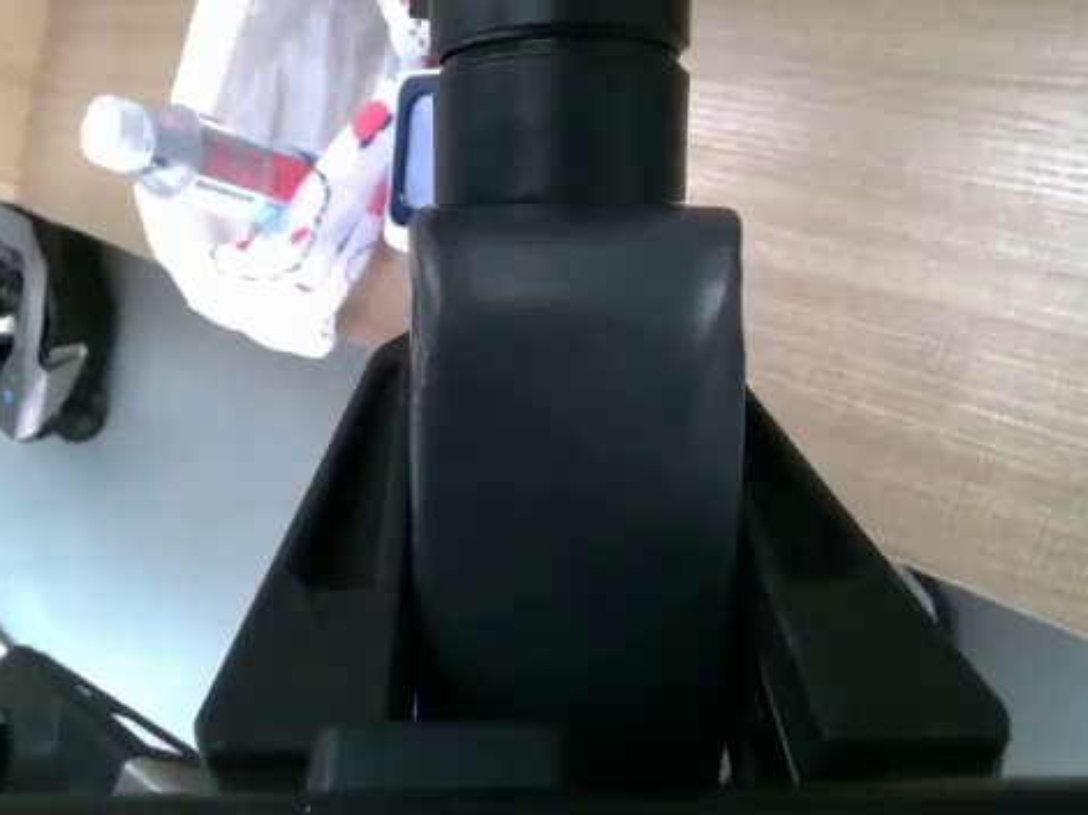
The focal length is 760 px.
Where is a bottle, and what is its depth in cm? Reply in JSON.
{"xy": [190, 163], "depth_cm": 44.2}
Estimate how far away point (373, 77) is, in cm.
55.6
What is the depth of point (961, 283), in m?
0.343
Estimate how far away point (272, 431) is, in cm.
169.2
